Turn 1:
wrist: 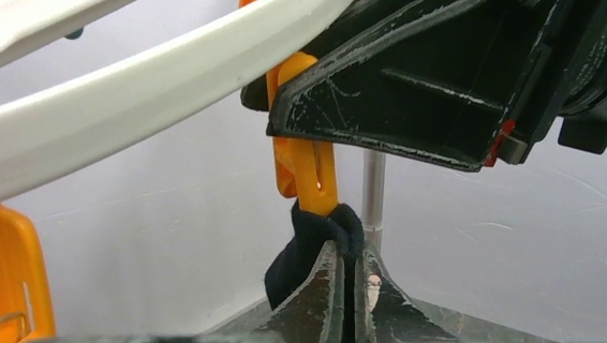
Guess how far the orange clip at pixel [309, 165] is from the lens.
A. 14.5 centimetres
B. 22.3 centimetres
A. 14.5 centimetres
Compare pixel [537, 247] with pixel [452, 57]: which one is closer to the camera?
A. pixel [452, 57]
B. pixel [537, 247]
A. pixel [452, 57]
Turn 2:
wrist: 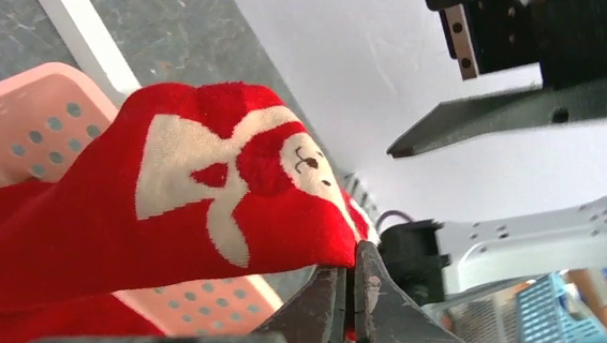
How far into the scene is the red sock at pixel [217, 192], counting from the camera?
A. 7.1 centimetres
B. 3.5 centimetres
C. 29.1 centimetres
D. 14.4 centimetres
D. 14.4 centimetres
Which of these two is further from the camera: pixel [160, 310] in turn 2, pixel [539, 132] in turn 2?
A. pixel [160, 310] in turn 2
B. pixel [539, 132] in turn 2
B. pixel [539, 132] in turn 2
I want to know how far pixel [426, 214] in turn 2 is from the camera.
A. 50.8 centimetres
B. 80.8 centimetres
B. 80.8 centimetres
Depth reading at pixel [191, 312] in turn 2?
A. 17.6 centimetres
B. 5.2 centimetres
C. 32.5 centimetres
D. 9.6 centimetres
C. 32.5 centimetres
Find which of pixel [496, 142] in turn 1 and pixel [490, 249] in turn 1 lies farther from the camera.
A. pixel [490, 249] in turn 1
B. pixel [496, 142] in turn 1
A. pixel [490, 249] in turn 1
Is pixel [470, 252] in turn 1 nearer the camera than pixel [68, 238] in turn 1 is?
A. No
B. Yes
A. No
